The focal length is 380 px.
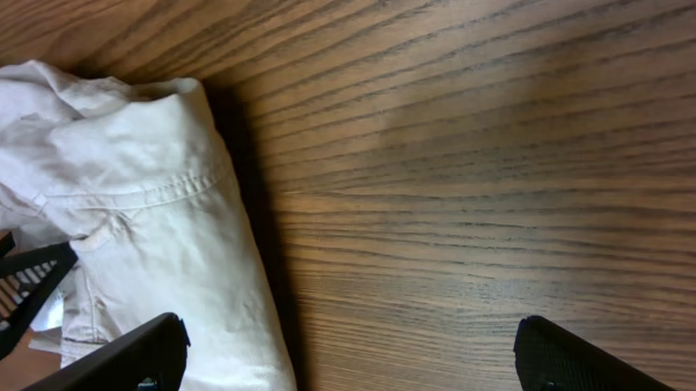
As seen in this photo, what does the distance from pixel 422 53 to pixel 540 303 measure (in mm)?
132

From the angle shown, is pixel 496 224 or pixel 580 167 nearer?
pixel 580 167

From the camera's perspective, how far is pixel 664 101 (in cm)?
13.5

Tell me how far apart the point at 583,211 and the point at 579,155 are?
25mm

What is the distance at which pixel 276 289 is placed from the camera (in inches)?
9.99

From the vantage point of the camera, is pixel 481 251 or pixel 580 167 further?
pixel 481 251

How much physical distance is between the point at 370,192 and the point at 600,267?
11.1 cm

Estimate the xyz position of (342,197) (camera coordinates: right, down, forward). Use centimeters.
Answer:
(-0.3, 0.1, 20.4)

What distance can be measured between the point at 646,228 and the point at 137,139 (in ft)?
0.779

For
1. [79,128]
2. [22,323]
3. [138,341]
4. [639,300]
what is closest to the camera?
[138,341]

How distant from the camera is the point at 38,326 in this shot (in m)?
0.310

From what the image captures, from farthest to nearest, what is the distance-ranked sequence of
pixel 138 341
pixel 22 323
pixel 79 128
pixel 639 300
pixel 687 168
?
pixel 22 323
pixel 79 128
pixel 639 300
pixel 687 168
pixel 138 341

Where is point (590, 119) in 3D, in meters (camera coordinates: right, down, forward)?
(0.095, -0.030, 0.146)

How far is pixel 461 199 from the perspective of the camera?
0.179m

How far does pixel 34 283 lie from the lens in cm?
26.1

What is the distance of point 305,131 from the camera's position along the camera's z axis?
0.198 metres

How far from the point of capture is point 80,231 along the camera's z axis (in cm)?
22.1

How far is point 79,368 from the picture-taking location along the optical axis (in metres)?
0.065

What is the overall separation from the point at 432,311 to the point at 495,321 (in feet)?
0.109

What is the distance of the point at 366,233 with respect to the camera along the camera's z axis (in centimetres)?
20.7

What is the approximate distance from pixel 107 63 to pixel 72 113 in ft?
0.141

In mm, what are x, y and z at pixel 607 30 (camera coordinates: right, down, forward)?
(93, -59, 133)

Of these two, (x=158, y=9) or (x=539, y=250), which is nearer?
(x=539, y=250)
